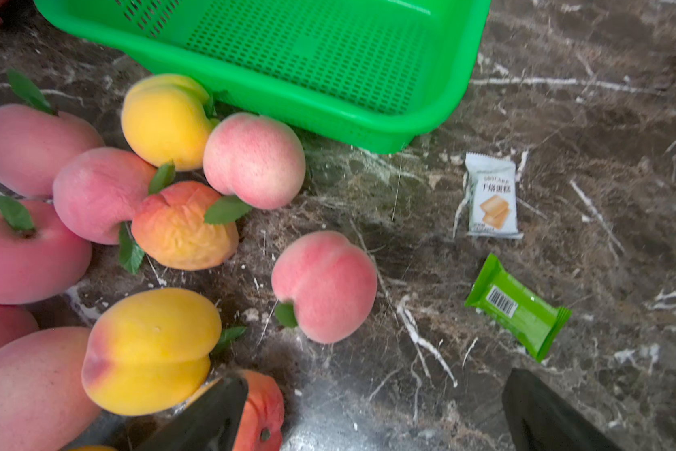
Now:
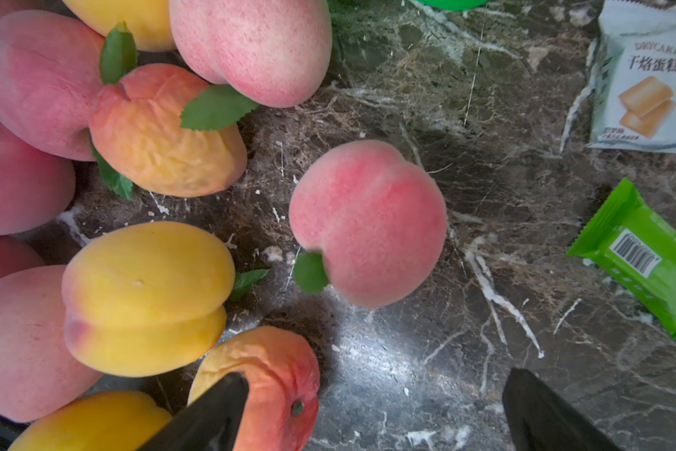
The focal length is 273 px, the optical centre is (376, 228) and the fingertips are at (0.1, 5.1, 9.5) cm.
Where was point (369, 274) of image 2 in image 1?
[323, 313]
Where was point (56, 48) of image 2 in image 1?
[119, 172]
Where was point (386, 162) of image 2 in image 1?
[336, 244]
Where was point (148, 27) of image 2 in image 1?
[183, 160]
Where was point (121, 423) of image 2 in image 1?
out of view
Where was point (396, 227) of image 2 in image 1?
[341, 283]
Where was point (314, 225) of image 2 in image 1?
[289, 283]
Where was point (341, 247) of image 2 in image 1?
[306, 296]
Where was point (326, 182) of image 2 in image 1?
[298, 256]
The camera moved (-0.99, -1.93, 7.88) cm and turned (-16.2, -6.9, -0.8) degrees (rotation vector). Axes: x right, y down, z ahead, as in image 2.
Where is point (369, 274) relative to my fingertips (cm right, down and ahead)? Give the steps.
Same point in image 1: (323, 313)
Lens distortion: small, but non-square pixels can throw off triangulation
Depth ≈ 12.1 cm
Right of the camera = (x - centre x) * depth / focal length = (369 - 376) * 12.1 / 273 = -0.3 cm
Down from the camera = (y - centre y) * depth / focal length = (274 - 228) * 12.1 / 273 = 2.0 cm
Offset = (right, down, depth) - fingertips = (-0.3, 2.0, 12.1) - (0.1, 5.1, 9.5) = (-0.4, -3.1, 2.6) cm
Between the fingers? no
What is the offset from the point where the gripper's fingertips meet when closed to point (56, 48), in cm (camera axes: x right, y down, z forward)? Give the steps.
Same point in image 1: (119, 172)
Lens distortion: small
Without the rotation = (119, 172) rotated by (16.2, 6.9, 0.8) degrees = (155, 91)
Parallax in x = 155 - 56 = 99 px
Pixels from centre = 155 - 376 = -221 px
Depth = (focal length * move right - pixels from centre * move ahead) / parallax = (273 * (-0.99) - (-221) * 7.88) / 99 = (-270.27 - (-1741.48)) / 99 = 1471.21 / 99 = 14.9 cm
Right of the camera ≈ -17.6 cm
Down from the camera ≈ -9.2 cm
Offset = (right, down, depth) - fingertips = (-17.6, -9.2, 14.9) - (0.1, 5.1, 9.5) = (-17.7, -14.3, 5.4) cm
Between the fingers? no
